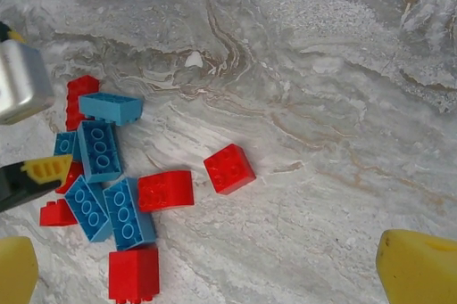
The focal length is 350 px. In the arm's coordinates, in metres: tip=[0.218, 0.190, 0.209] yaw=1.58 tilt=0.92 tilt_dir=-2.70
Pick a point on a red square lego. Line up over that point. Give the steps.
Red square lego: pixel (133, 268)
Spot straight below the gripper: (337, 248)
Error right in the picture ~ -0.160 m
Error up in the picture ~ -0.013 m
Picture right, in the arm's axes = (cos(yaw), sin(yaw)) = (cos(1.58), sin(1.58)) = (-0.009, 1.000)
Picture up, in the arm's axes = (-sin(yaw), cos(yaw)) = (-1.000, -0.009)
Move = error right * picture right + error up * picture up = -0.160 * (-0.009, 1.000) + (-0.013) * (-1.000, -0.009) = (0.014, -0.160) m
Target = tip + move = (0.218, 0.190) + (0.014, -0.160) = (0.232, 0.030) m
Length of the move = sqrt(0.014**2 + (-0.160)**2) = 0.161 m
Lined up before moving (within 0.02 m)? 0.161 >= 0.02, so no
